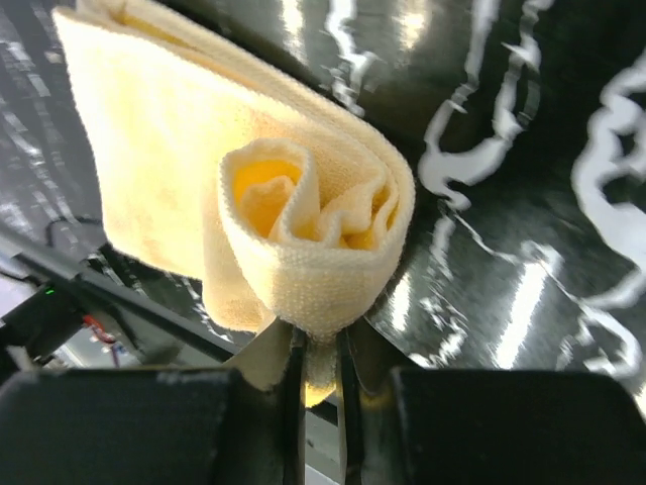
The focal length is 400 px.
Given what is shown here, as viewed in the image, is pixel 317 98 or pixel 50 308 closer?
pixel 317 98

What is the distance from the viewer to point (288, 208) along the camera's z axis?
0.104 metres

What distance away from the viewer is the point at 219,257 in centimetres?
17.3

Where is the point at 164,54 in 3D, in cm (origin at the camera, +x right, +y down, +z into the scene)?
(-5.2, -6.1, 12.5)

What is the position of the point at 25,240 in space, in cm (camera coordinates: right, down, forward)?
(-33.3, -0.6, 43.2)

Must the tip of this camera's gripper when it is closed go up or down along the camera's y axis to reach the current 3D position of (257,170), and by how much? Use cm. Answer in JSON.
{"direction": "up", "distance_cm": 4.1}

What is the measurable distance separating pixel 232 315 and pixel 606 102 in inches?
6.31

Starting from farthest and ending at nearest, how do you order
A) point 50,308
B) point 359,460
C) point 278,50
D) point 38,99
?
point 50,308 > point 38,99 > point 278,50 > point 359,460

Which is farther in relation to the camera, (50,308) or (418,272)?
(50,308)

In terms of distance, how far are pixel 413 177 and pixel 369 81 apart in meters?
0.031

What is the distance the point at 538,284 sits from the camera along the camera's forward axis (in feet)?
0.399

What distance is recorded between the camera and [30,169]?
286 mm

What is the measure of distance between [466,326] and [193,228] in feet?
0.407

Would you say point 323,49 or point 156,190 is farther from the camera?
point 156,190

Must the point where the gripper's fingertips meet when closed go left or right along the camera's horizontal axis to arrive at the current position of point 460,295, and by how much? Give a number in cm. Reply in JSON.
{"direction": "right", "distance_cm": 5.0}

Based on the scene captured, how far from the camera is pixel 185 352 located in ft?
1.190

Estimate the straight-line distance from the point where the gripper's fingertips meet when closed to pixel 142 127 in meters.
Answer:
0.096

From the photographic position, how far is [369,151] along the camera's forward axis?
0.114 meters

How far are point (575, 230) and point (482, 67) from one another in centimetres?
5.0

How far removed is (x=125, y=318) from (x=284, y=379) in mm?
389

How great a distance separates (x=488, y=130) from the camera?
10.1 centimetres

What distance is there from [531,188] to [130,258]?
0.907 feet

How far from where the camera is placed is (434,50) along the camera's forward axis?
9.5 centimetres

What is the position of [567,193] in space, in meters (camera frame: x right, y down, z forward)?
(0.061, -0.014, 0.100)

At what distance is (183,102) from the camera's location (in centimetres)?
13.6

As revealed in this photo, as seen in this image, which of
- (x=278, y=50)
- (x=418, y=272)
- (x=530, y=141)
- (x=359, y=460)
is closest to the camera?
(x=359, y=460)

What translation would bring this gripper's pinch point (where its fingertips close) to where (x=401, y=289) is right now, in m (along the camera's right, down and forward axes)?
(0.031, -0.003, 0.007)
